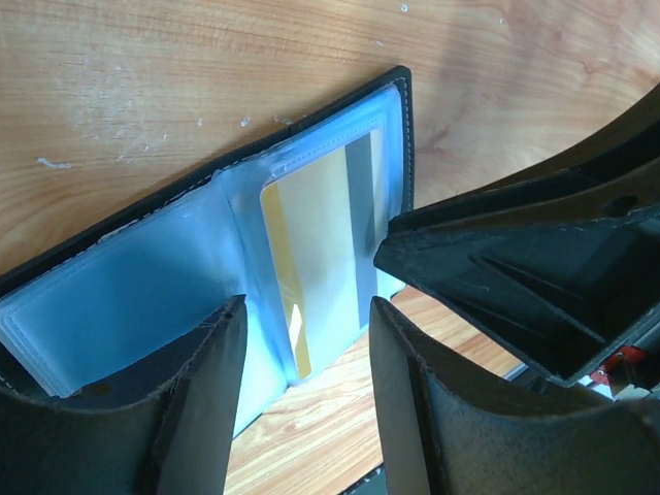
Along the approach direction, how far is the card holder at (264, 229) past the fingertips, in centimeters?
Along the gripper's pointing direction, the card holder at (264, 229) lies ahead of the fingertips by 1.2cm.
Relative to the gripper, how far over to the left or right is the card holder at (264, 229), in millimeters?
The lateral move that lines the hand up with the card holder at (264, 229) is 13mm to the left.
